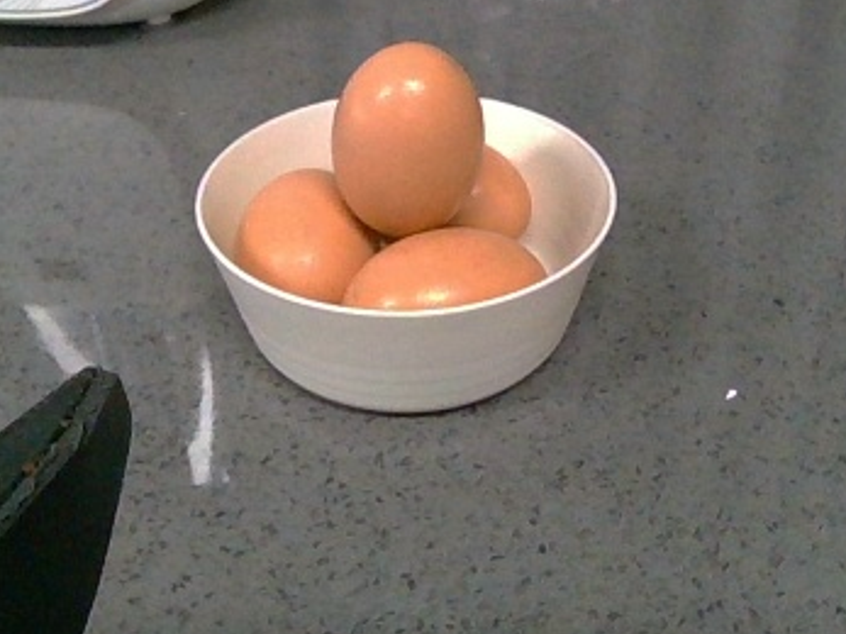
The smooth orange-brown egg at (303, 240) is the target. Which way does the white bowl at (442, 359) have to move in the image to reach it, right or left?
[1] left
[2] right
1
Would a 32 cm advance of the gripper push its fingertips past the spot where they're even with the smooth orange-brown egg at (303, 240)?
[1] No
[2] Yes
2
Would a 6.7 cm advance of the gripper push its fingertips past the spot where they're even with the white bowl at (442, 359)?
[1] No
[2] Yes
1
To get the white bowl at (442, 359) onto the smooth orange-brown egg at (303, 240), is the required image direction down or up?
[1] up
[2] down
1
